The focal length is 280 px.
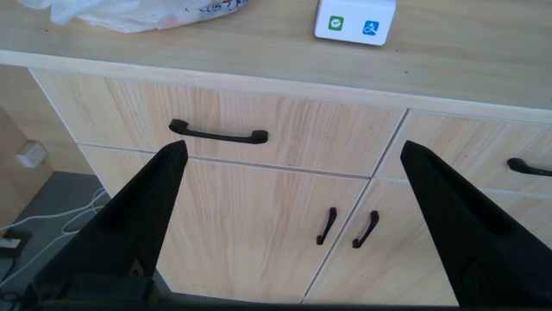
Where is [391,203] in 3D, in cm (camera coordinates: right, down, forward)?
(18.3, 6.6, 46.8)

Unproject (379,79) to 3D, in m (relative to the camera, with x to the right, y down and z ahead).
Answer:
(0.117, -0.094, 0.332)

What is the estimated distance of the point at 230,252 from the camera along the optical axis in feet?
2.225

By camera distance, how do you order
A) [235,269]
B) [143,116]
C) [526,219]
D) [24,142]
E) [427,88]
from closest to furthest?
1. [427,88]
2. [143,116]
3. [526,219]
4. [235,269]
5. [24,142]

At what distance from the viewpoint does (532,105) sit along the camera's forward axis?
0.323 m

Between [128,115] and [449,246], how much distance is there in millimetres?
383

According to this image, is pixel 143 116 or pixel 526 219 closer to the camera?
pixel 143 116

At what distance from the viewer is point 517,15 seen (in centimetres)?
51.5

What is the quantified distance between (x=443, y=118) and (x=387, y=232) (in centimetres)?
27.4

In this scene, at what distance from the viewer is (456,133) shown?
1.143 feet

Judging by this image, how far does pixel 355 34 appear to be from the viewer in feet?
1.226

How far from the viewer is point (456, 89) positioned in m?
0.333

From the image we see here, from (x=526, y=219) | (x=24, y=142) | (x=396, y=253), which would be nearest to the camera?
(x=526, y=219)

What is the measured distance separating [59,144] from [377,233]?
1302 mm

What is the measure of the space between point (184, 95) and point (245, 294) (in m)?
0.755

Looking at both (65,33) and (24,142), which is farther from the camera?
(24,142)

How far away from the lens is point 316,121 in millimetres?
351

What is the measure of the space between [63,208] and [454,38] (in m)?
1.487

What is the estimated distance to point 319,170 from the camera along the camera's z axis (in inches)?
16.57

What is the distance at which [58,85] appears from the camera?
348 mm

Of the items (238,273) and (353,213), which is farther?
(238,273)

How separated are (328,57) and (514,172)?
0.295m

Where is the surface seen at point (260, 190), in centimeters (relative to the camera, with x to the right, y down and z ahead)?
(-2.6, 4.6, 47.2)
